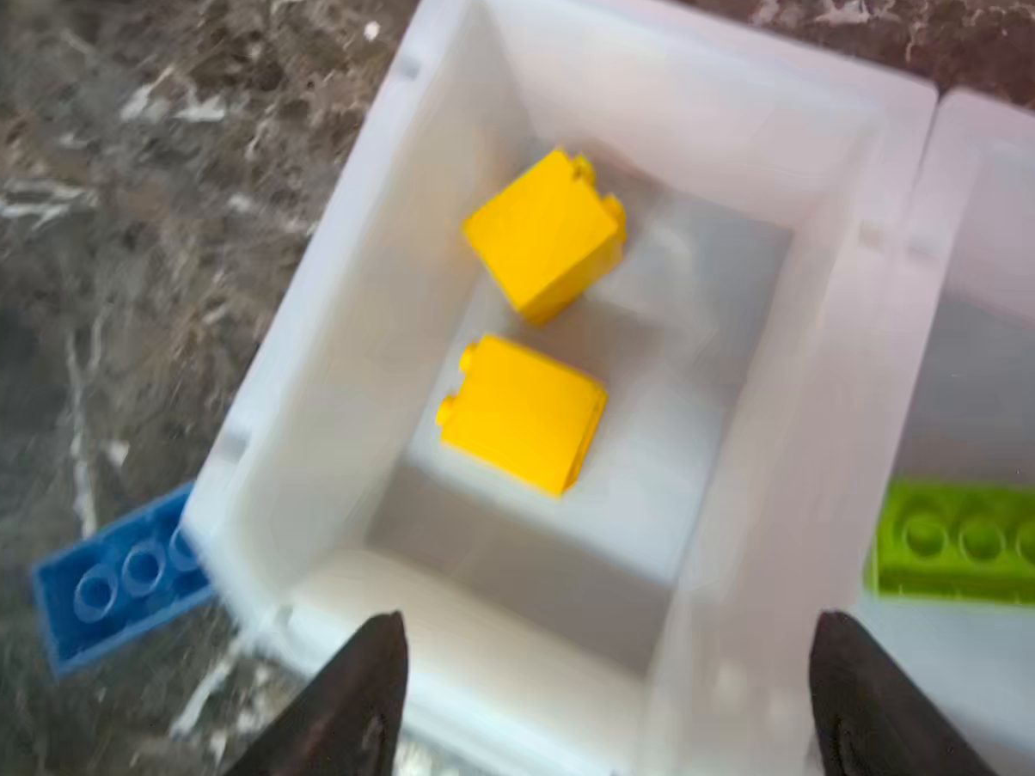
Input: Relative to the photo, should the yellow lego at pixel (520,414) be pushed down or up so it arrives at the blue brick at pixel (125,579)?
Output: down
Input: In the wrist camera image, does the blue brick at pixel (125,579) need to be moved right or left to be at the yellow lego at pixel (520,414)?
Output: right
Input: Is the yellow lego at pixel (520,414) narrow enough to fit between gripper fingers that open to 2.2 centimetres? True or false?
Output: false
